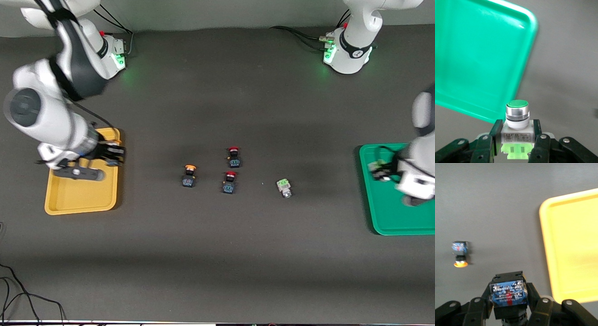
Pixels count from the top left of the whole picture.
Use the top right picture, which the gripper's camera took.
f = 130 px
Let me know the depth of the green button near <517, 117>. Answer: roughly 13.9 centimetres
Which is the more faraway one, the spot at pixel <550, 113> or the spot at pixel <523, 35>? Answer: the spot at pixel <550, 113>
The green button near <517, 117> from the spot at pixel <552, 127>, distance? Answer: roughly 32.1 centimetres
The spot at pixel <587, 106> from the spot at pixel <585, 138>, distance? Answer: roughly 11.7 centimetres
